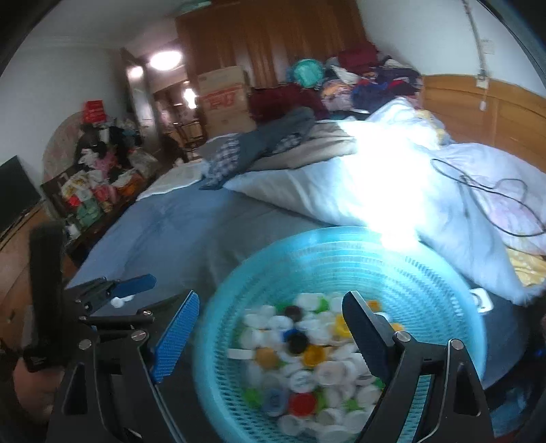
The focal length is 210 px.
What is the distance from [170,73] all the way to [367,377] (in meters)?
4.500

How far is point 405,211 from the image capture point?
1.348 feet

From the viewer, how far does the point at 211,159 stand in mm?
891

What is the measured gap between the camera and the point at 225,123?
5.124ft

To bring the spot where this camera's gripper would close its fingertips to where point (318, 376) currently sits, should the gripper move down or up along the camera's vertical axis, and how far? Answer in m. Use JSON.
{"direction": "down", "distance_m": 0.129}

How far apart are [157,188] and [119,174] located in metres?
0.840

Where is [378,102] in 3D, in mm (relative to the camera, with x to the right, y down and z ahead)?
(759, -911, 1081)

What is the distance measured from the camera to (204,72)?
5.153ft

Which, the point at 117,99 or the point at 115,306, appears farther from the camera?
the point at 117,99

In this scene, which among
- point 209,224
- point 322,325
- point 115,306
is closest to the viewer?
point 322,325

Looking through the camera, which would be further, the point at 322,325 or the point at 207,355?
the point at 322,325

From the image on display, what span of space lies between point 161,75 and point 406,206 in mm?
4351

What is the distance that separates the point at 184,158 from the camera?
3.393 meters

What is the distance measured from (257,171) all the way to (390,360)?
0.859 m

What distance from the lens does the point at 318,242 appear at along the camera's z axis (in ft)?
1.105

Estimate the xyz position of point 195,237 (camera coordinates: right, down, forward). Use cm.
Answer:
(-21.6, 0.6, 59.6)

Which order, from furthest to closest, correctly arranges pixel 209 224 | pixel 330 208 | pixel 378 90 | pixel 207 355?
pixel 378 90, pixel 209 224, pixel 330 208, pixel 207 355

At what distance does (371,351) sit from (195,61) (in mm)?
2423

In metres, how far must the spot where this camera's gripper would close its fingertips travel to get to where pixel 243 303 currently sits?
0.180

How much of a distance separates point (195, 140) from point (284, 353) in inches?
179.92

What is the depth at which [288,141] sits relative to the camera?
0.923 metres

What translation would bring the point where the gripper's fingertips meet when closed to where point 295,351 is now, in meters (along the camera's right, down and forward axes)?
(0.032, 0.106, 0.099)

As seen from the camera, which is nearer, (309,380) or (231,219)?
(309,380)

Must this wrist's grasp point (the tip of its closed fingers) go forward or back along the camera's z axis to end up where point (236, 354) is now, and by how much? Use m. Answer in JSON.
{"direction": "forward", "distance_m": 0.097}

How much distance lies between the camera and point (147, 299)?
412 millimetres

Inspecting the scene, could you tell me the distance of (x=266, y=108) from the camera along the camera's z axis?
1.440 meters

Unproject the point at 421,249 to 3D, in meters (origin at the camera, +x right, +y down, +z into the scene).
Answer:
(0.234, 0.022, 0.258)
